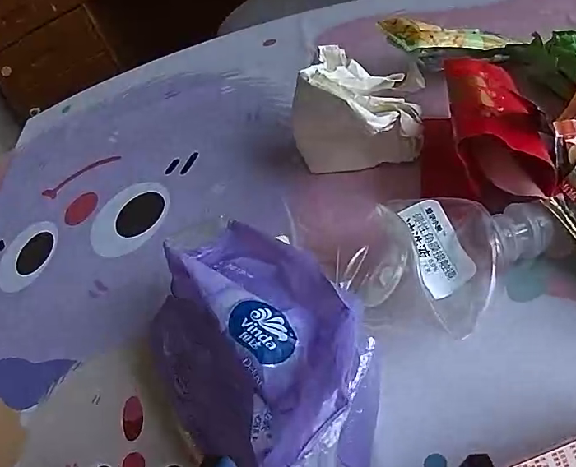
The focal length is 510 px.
the point at 433,369-the point at 276,81 closer to camera = the point at 433,369
far object the point at 45,354 vs the point at 485,203 = the point at 45,354
measured depth of the point at 127,406 = 0.26 m
the point at 318,336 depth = 0.17 m
direct distance the point at 433,369–the point at 485,203 = 0.09 m
